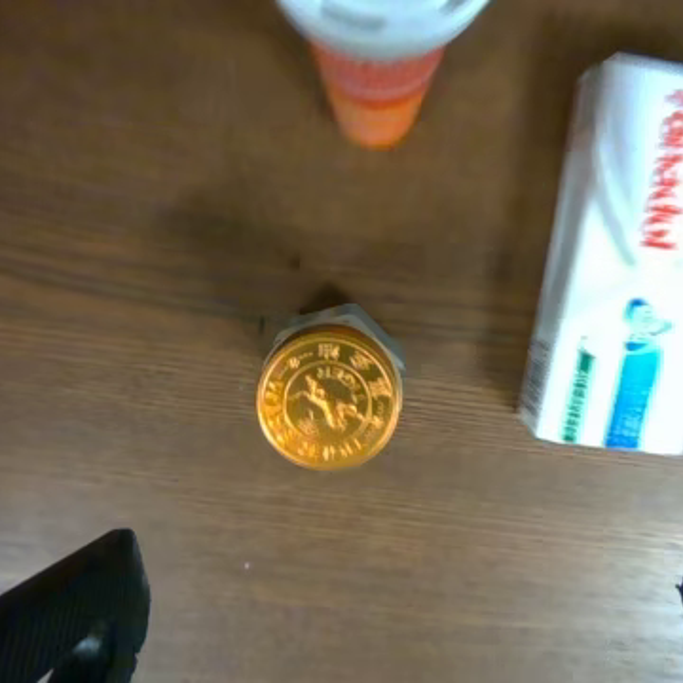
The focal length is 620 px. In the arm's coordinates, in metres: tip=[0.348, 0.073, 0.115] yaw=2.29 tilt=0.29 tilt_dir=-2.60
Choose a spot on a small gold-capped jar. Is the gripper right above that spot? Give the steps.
Small gold-capped jar: pixel (331, 387)
Spot straight below the gripper: (403, 420)
Gap right in the picture ~ -0.019 m
Gap up in the picture ~ 0.010 m
Picture right, in the arm's axes = (cos(yaw), sin(yaw)) = (cos(2.29), sin(2.29)) = (-0.659, 0.752)
Picture up, in the arm's axes = (-sin(yaw), cos(yaw)) = (-0.752, -0.659)
Move = gap right * picture right + gap up * picture up = -0.019 * (-0.659, 0.752) + 0.010 * (-0.752, -0.659) = (0.005, -0.021) m
Goal = tip + move = (0.348, 0.073) + (0.005, -0.021) = (0.353, 0.052) m
Distance to move = sqrt(0.005**2 + (-0.021)**2) = 0.022 m
Lined up (within 0.02 m)? 0.022 >= 0.02, so no
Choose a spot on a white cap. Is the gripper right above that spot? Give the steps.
White cap: pixel (376, 29)
Spot straight below the gripper: (403, 420)
Gap right in the picture ~ -0.006 m
Gap up in the picture ~ 0.074 m
Picture right, in the arm's axes = (cos(yaw), sin(yaw)) = (cos(2.29), sin(2.29)) = (-0.659, 0.752)
Picture up, in the arm's axes = (-sin(yaw), cos(yaw)) = (-0.752, -0.659)
Move = gap right * picture right + gap up * picture up = -0.006 * (-0.659, 0.752) + 0.074 * (-0.752, -0.659) = (-0.052, -0.053) m
Goal = tip + move = (0.348, 0.073) + (-0.052, -0.053) = (0.296, 0.020) m
Distance to move = sqrt((-0.052)**2 + (-0.053)**2) = 0.074 m
Lined up (within 0.02 m)? 0.074 >= 0.02, so no
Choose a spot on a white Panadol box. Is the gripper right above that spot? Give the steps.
White Panadol box: pixel (668, 122)
Spot straight below the gripper: (403, 420)
Gap right in the picture ~ 0.079 m
Gap up in the picture ~ 0.085 m
Picture right, in the arm's axes = (cos(yaw), sin(yaw)) = (cos(2.29), sin(2.29)) = (-0.659, 0.752)
Picture up, in the arm's axes = (-sin(yaw), cos(yaw)) = (-0.752, -0.659)
Move = gap right * picture right + gap up * picture up = 0.079 * (-0.659, 0.752) + 0.085 * (-0.752, -0.659) = (-0.116, 0.003) m
Goal = tip + move = (0.348, 0.073) + (-0.116, 0.003) = (0.232, 0.076) m
Distance to move = sqrt((-0.116)**2 + 0.003**2) = 0.116 m
Lined up (within 0.02 m)? 0.116 >= 0.02, so no
